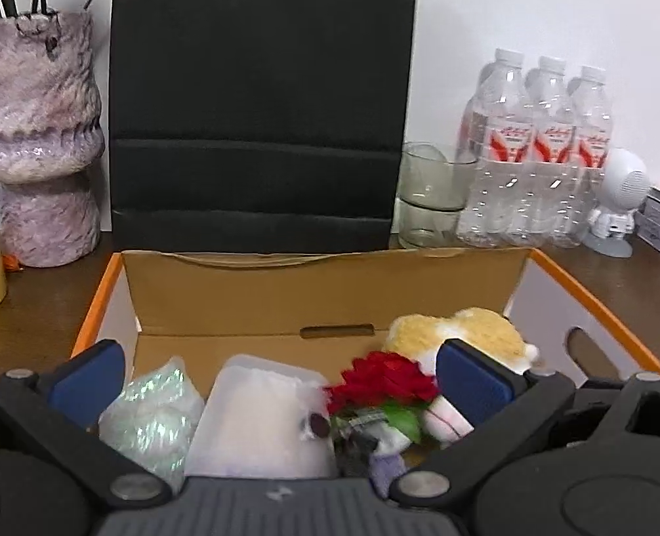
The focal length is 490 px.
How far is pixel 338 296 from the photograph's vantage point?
14.62 inches

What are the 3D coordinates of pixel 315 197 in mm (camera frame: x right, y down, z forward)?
(-12, -62, 429)

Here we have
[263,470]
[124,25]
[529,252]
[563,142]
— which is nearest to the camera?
[263,470]

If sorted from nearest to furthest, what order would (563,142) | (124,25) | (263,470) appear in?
1. (263,470)
2. (124,25)
3. (563,142)

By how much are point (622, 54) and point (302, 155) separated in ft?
1.555

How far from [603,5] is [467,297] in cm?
43.5

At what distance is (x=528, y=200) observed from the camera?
55.3 centimetres

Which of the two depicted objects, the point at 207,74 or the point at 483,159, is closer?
the point at 207,74

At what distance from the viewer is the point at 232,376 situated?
25.7cm

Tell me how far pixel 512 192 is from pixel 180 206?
369mm

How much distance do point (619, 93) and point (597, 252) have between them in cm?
21.7

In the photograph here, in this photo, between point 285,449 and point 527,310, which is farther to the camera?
point 527,310

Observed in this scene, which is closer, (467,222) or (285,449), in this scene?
(285,449)

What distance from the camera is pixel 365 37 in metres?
0.367

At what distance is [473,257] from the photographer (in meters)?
0.381

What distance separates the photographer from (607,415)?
0.077 metres

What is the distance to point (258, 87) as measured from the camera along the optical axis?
38.1 centimetres

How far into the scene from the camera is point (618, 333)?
290mm

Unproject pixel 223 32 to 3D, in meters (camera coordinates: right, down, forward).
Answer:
(-0.084, -0.190, 0.357)

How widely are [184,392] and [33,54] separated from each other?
303 millimetres

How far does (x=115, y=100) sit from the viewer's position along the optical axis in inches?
14.26

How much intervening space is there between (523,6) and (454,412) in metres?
0.478

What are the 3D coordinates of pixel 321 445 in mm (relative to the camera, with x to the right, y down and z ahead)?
(-3, 87, 228)
